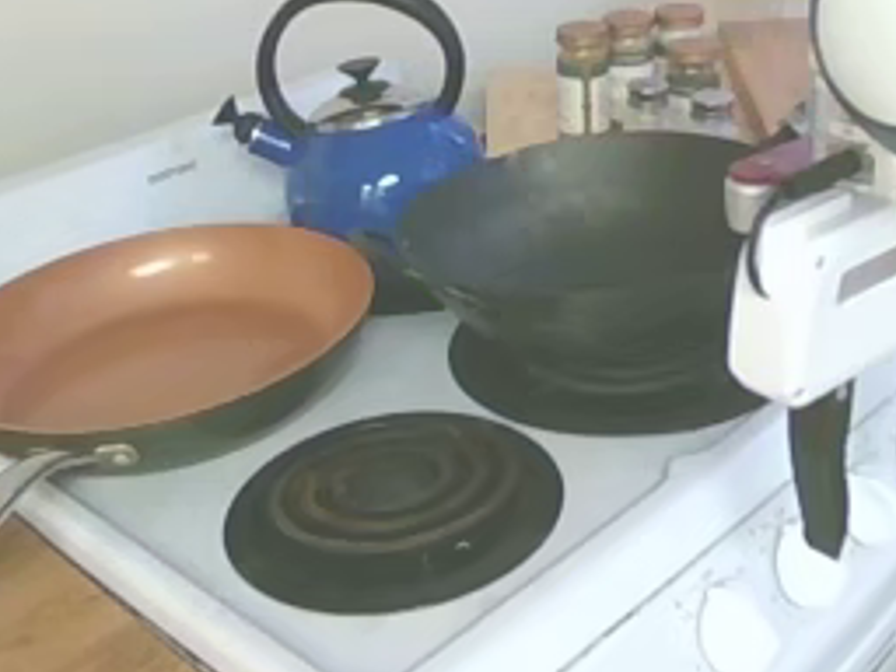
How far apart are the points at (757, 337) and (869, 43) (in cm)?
16.5
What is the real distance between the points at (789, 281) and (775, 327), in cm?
2.1
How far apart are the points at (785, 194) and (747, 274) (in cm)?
3.9
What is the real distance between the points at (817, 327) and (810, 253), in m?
0.034
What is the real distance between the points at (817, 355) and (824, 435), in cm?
5.9
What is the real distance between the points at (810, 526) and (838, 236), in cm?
16.4
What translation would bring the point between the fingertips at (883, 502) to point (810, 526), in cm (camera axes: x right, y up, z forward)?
-4.1, -0.6, -2.3
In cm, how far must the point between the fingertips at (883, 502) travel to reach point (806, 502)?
5.4
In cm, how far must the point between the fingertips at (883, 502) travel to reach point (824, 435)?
8.5
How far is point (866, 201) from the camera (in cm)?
57.5
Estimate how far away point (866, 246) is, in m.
0.572
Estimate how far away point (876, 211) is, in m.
0.572
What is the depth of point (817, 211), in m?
0.566
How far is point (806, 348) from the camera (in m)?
0.560
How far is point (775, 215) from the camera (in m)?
0.552
